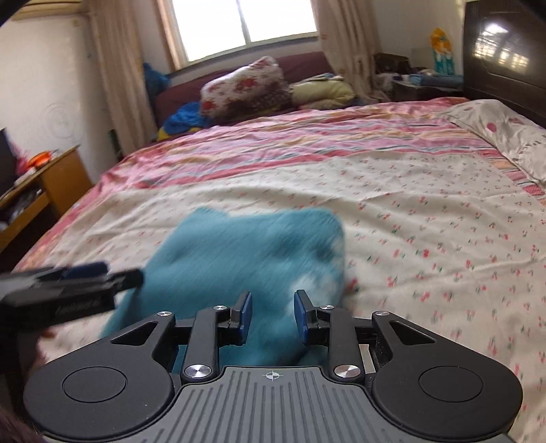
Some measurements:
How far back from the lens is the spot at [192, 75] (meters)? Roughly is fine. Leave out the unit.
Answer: 1.99
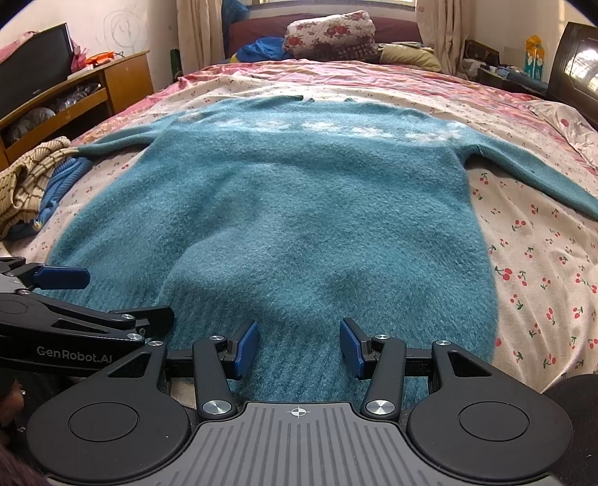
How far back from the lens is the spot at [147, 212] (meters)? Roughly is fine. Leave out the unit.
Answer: 0.25
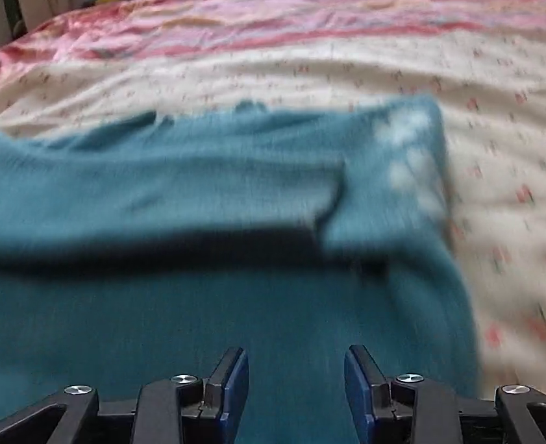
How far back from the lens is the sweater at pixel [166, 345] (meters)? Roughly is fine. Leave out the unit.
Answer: 0.23
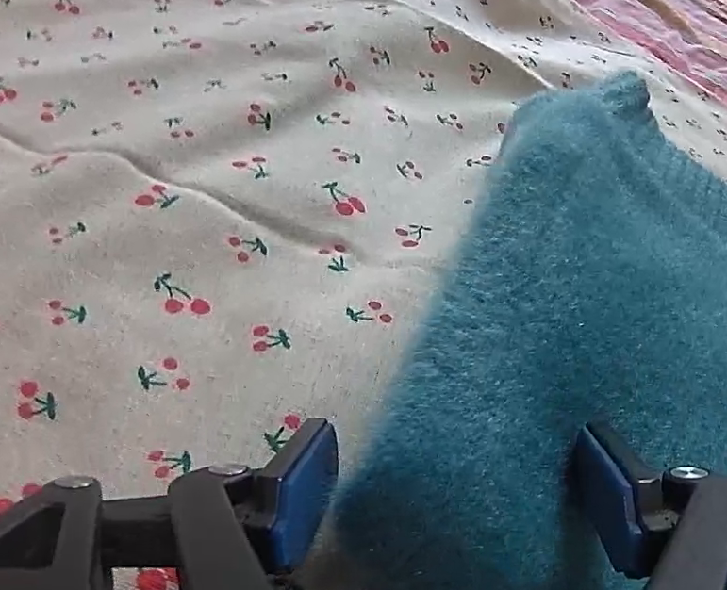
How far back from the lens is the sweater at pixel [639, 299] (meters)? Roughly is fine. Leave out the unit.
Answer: 0.20
